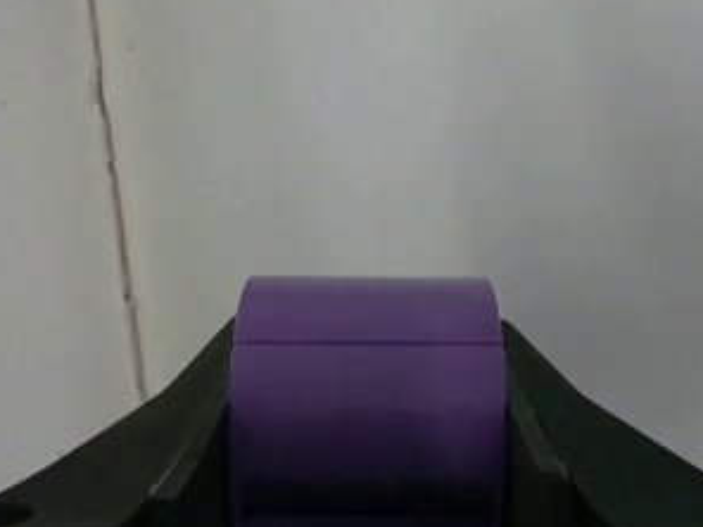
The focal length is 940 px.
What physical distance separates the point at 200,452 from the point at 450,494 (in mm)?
31

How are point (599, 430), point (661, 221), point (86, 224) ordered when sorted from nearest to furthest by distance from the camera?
point (599, 430) < point (661, 221) < point (86, 224)

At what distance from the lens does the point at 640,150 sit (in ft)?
1.09

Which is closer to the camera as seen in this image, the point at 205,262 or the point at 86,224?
the point at 205,262

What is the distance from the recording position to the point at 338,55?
1.285 ft

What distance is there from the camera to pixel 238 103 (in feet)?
1.35

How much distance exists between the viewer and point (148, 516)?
0.08m

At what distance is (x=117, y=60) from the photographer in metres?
0.44

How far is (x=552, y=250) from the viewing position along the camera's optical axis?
1.125 ft

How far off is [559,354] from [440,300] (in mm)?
231

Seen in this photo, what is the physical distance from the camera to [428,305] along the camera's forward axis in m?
0.12

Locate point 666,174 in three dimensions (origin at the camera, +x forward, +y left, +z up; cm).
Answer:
(32.8, -11.2, 3.2)

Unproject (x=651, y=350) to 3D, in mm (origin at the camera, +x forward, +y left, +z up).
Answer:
(324, -105, -30)

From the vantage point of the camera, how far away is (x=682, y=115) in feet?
1.07

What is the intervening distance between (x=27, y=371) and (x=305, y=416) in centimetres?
36.4

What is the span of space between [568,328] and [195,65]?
206 mm

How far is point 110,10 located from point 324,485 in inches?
15.35

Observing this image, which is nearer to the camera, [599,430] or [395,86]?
[599,430]

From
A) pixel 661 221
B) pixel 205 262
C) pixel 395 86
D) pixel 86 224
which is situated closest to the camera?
pixel 661 221

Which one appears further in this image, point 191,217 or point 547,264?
point 191,217

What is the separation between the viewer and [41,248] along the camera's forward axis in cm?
44.5

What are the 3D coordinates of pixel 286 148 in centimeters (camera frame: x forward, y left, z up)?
(39.8, 2.8, 4.9)

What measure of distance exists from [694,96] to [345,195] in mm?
141
